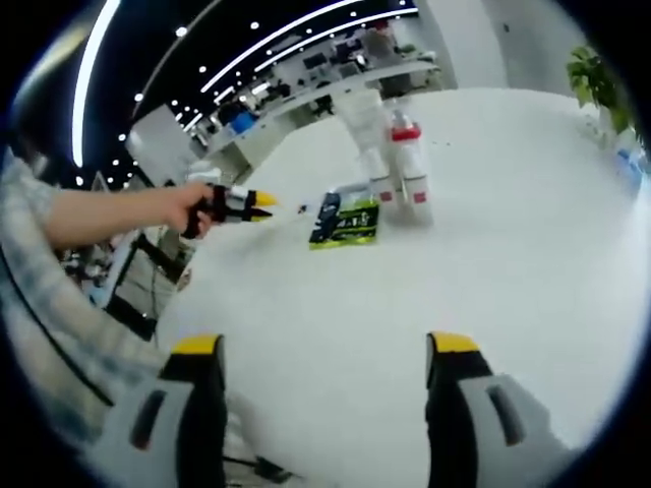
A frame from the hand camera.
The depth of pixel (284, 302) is thirty centimetres.
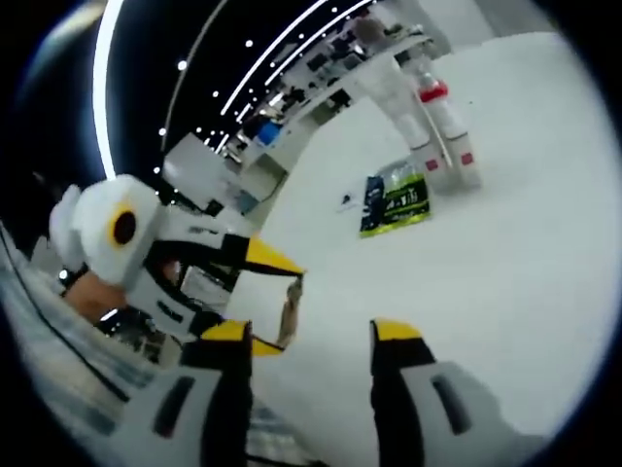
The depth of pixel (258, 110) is four hundred seventy-eight centimetres.
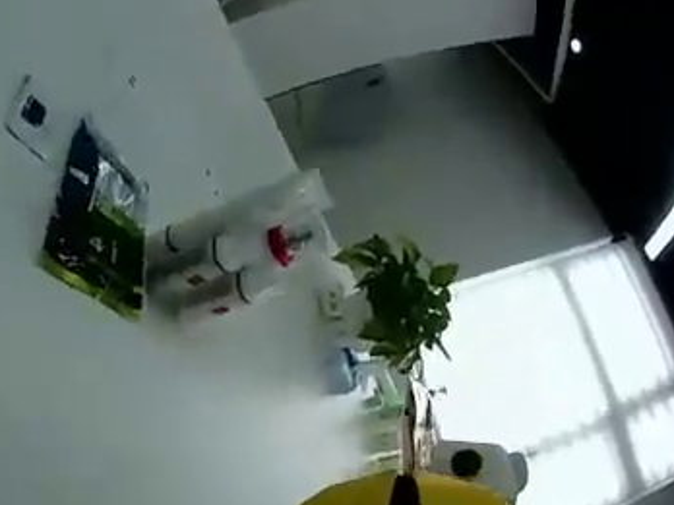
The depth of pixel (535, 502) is one hundred eighty-two centimetres.
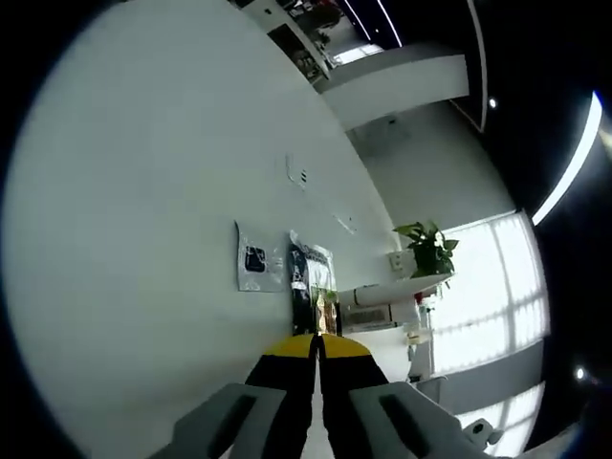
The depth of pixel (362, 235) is fifty-six centimetres.
